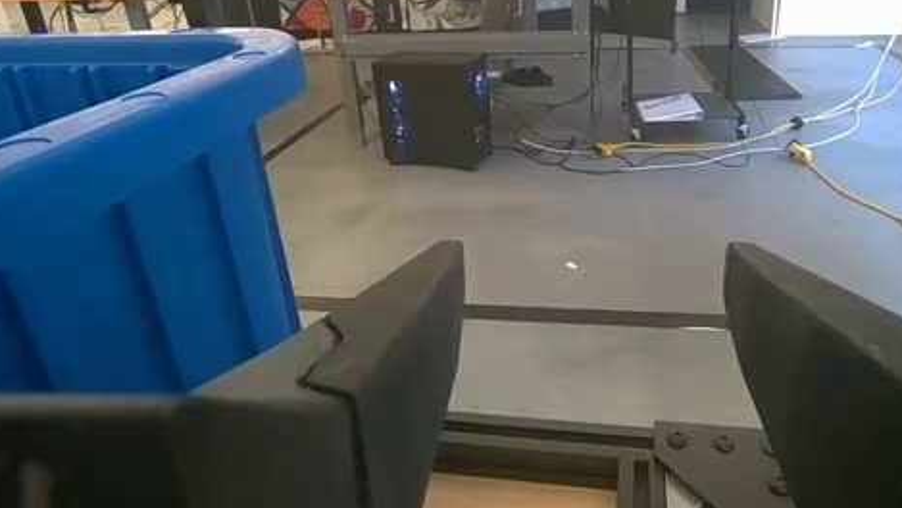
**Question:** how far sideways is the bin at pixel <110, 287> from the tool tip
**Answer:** Left: 11.0 cm.

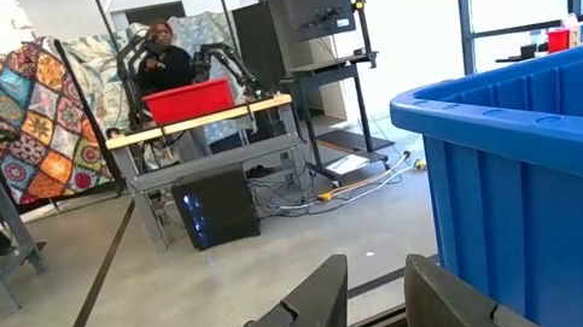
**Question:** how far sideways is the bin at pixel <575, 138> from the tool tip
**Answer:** Right: 6.4 cm.

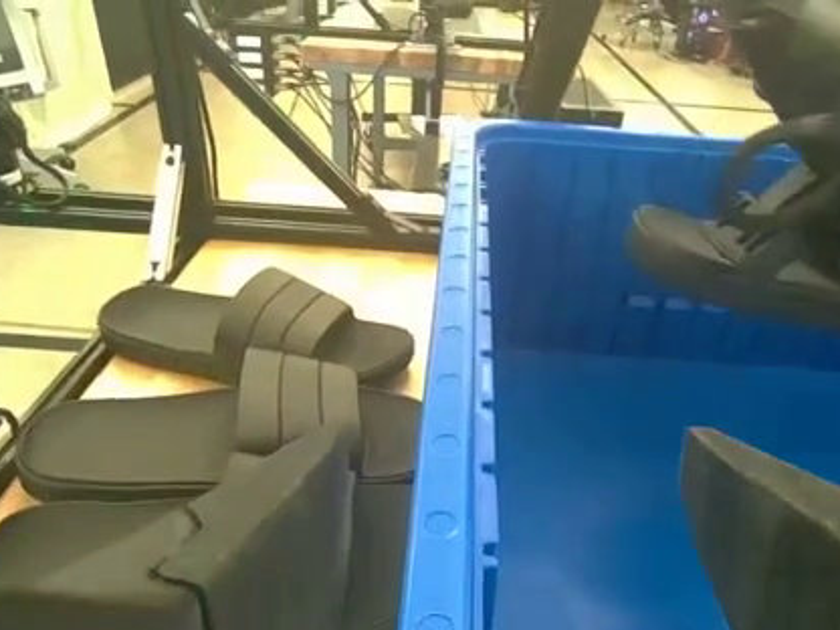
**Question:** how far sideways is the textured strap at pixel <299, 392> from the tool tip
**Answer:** Left: 11.4 cm.

